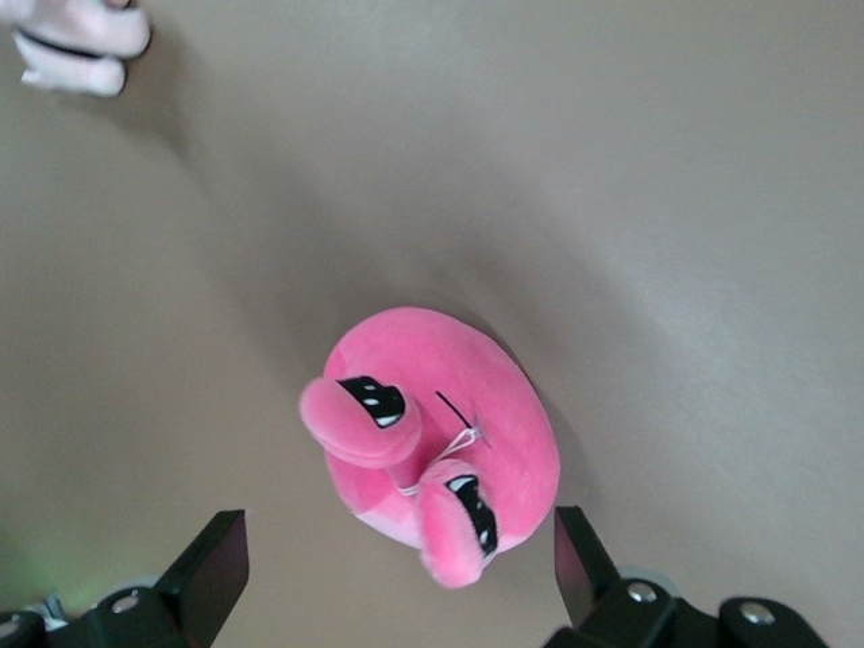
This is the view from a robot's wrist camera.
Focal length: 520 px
Query: Is the toy less than 30 cm away from the gripper tips or not? Answer in JSON.
Result: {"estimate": true}
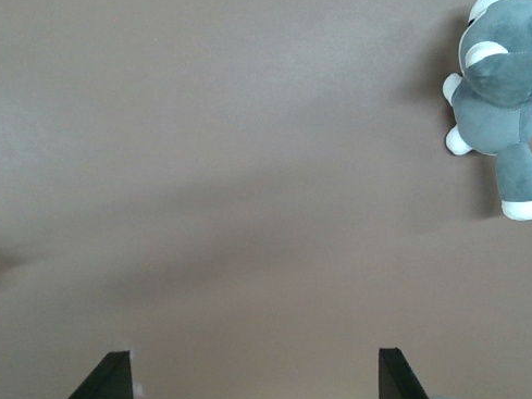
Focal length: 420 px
Query: Is the grey-and-white plush dog at (508,94) less than 75 cm away from the gripper tips or not? Answer in JSON.
Result: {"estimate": true}
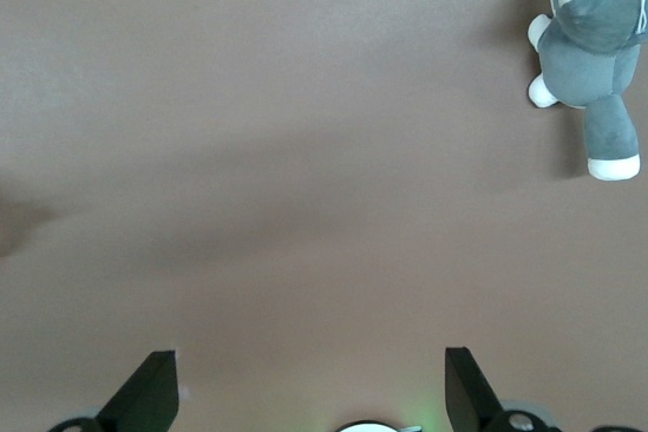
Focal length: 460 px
Query: Is the grey-and-white plush dog at (604,36) less than 29 cm away from the gripper tips or not? Answer in JSON.
Result: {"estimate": false}
